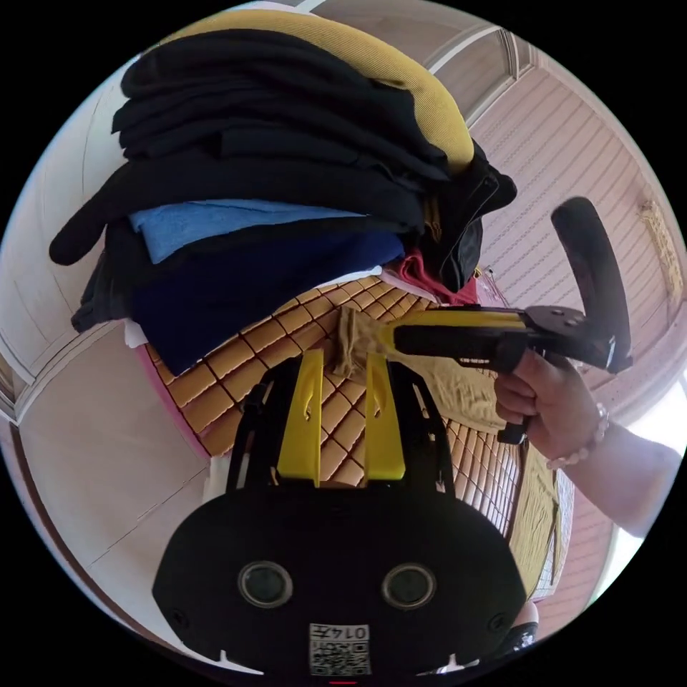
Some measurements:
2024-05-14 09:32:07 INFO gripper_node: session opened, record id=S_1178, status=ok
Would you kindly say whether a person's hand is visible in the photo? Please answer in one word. Yes
Distance of the spot at pixel (458, 390) relative to the tiled bamboo mat at pixel (229, 379) in inches? 13.0
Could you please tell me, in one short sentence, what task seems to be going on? Someone seems to be handling and folding clothes with hand-held grippers.
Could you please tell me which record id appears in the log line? S_1178
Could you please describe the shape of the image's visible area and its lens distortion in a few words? Circular fisheye view with black corners
